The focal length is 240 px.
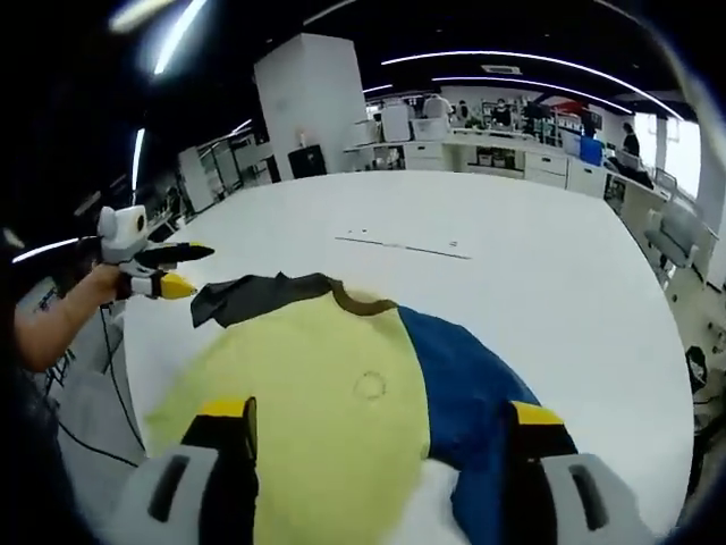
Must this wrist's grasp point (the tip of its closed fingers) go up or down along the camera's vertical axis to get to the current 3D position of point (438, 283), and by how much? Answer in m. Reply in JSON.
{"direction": "up", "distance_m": 0.068}

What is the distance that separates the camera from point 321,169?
8.067ft

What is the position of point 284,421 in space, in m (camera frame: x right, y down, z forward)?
(-0.097, 0.138, 0.215)

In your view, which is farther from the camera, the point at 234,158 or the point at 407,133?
the point at 234,158

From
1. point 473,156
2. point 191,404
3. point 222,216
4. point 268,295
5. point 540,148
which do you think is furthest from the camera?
point 473,156

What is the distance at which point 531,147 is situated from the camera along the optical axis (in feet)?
5.43

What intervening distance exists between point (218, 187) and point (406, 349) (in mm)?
6898

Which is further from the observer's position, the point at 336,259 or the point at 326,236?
the point at 326,236

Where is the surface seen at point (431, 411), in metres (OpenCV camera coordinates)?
(0.051, 0.110, 0.196)

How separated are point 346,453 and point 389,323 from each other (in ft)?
0.53

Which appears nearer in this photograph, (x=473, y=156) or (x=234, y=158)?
(x=473, y=156)

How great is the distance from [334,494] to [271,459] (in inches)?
2.96

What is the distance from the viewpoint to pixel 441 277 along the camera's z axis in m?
0.36

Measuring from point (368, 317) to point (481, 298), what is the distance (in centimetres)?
15.9

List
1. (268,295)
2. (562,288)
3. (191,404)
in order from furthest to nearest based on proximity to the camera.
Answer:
(268,295) > (562,288) > (191,404)

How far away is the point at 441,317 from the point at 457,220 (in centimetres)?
29.7

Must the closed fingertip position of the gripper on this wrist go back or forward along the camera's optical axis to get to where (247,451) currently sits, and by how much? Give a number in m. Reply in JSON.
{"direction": "back", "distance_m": 0.064}

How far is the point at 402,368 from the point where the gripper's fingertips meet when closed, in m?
0.12

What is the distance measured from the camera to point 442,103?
3106mm

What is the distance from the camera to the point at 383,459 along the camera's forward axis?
0.578 feet

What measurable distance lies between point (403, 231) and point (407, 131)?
207.1cm

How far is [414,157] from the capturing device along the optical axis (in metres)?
2.02

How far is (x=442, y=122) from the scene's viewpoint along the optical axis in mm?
1822

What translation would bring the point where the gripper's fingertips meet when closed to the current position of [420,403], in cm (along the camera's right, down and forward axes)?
(3.0, 4.9, 7.6)

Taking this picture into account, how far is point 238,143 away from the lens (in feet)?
15.26

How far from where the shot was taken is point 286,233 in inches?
24.04

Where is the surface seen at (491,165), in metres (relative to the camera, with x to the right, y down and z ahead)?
(2.231, -2.435, 3.747)
